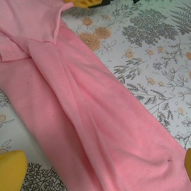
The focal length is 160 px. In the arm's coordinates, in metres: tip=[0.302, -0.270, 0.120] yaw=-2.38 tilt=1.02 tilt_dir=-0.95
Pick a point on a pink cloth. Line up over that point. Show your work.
Pink cloth: pixel (93, 110)
Where the gripper would land: (85, 175)
Gap right in the picture ≈ 0.005 m
Gap up in the picture ≈ 0.076 m
Picture right, in the arm's axes = (cos(yaw), sin(yaw)) = (cos(-2.38), sin(-2.38)) = (-0.724, -0.690)
Picture up, in the arm's axes = (-sin(yaw), cos(yaw)) = (0.690, -0.724)
Move = gap right × picture right + gap up × picture up = 0.005 × (-0.724, -0.690) + 0.076 × (0.690, -0.724) = (0.049, -0.058) m
New position = tip + move = (0.302, -0.270) + (0.049, -0.058) = (0.351, -0.328) m
Distance to move = √(0.049² + (-0.058)²) = 0.076 m
Lined up to begin with (within 0.02 m)? 0.076 ≥ 0.02, so no
